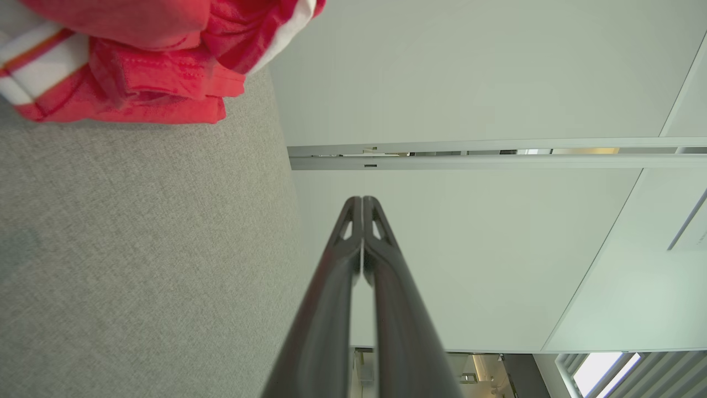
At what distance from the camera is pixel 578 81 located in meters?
0.600

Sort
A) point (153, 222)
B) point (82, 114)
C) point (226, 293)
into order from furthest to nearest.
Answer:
point (226, 293) > point (153, 222) > point (82, 114)

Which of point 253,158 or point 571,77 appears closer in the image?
point 253,158

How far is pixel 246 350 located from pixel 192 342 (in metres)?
0.091

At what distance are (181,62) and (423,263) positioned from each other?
90.9 centimetres

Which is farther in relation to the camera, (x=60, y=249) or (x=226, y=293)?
(x=226, y=293)

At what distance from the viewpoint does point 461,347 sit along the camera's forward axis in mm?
1129

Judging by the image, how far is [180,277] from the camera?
0.633 ft

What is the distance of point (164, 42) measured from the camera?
95 mm

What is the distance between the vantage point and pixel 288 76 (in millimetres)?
637

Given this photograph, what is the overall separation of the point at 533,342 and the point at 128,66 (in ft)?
4.913

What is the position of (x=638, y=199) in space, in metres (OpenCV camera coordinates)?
(0.812, 0.033, 0.737)

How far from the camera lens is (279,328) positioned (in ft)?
1.187

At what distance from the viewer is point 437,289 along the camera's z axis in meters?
0.977

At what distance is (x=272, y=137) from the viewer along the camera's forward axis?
35.1 cm

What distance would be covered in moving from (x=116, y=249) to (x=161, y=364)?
0.297 feet

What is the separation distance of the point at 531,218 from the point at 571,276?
32.9 cm

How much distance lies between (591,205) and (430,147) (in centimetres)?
51.6

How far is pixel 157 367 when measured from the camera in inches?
6.80

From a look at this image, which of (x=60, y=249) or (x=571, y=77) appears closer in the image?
(x=60, y=249)

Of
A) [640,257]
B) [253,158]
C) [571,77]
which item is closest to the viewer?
[253,158]

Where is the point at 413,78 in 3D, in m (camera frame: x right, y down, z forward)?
(0.136, -0.258, 0.624)

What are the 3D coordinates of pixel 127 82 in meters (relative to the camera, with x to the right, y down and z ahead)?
(-0.088, -0.041, 0.100)
